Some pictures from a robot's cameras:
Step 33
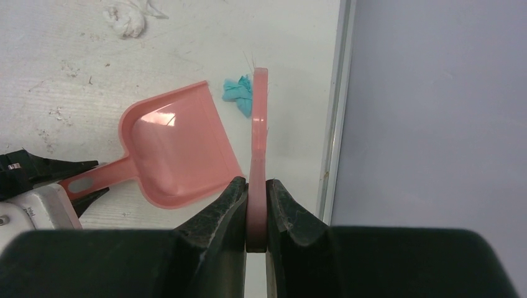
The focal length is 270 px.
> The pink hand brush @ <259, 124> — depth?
6.5 inches
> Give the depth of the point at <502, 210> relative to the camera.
8.8 inches
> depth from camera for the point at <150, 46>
13.7 inches
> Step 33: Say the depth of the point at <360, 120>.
16.6 inches
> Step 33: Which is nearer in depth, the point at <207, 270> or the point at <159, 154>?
the point at <207, 270>
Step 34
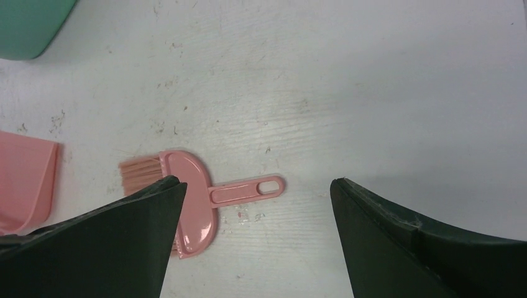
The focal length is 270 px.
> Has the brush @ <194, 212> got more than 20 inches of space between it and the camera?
no
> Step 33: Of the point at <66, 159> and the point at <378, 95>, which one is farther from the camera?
the point at <378, 95>
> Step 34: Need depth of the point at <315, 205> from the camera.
10.2 inches
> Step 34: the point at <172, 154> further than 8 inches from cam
yes
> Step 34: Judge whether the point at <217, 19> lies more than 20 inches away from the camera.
no
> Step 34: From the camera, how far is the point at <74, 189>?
13.9 inches
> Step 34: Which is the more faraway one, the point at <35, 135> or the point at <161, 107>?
the point at <35, 135>
